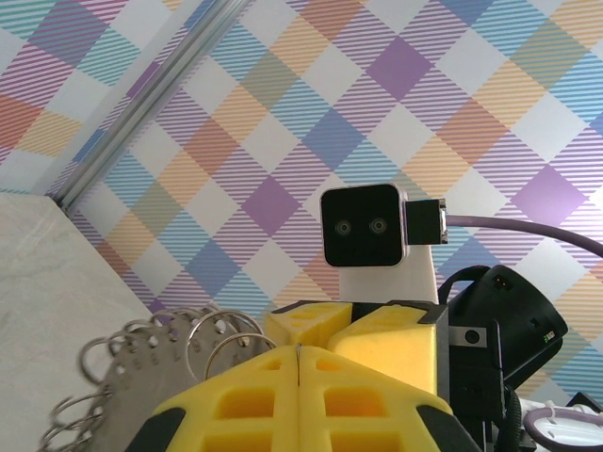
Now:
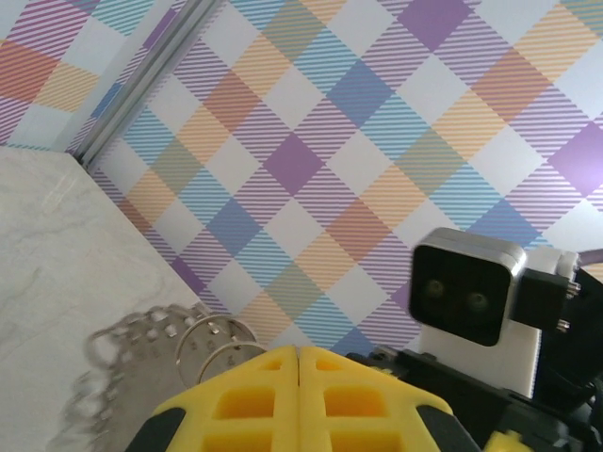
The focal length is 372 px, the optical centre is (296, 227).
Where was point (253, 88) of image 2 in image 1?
[232, 134]
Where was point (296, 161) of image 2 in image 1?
[273, 203]
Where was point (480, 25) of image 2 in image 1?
[440, 78]
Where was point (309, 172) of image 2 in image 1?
[286, 213]
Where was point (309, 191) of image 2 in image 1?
[286, 232]
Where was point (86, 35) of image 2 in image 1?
[70, 85]
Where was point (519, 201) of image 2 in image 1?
[487, 238]
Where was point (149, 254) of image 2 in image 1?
[125, 297]
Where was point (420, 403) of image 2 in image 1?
on the gripper
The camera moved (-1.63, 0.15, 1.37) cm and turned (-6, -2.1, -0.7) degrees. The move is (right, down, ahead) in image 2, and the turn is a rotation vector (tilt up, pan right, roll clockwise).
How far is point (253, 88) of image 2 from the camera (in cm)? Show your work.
Same point in image 1: (232, 134)
Lens distortion: small
With the camera's turn undone = (232, 134) rotated by (6, 2.1, 0.7) degrees = (246, 91)
Shift in x = 246 - 253 = -7 px, too small to triangulate
Depth ≈ 71.1 cm
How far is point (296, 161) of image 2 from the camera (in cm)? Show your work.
Same point in image 1: (273, 203)
Lens distortion: small
With the camera's turn undone = (273, 203) rotated by (6, 2.1, 0.7) degrees = (287, 163)
Shift in x = 287 - 296 = -9 px, too small to triangulate
Depth ≈ 70.7 cm
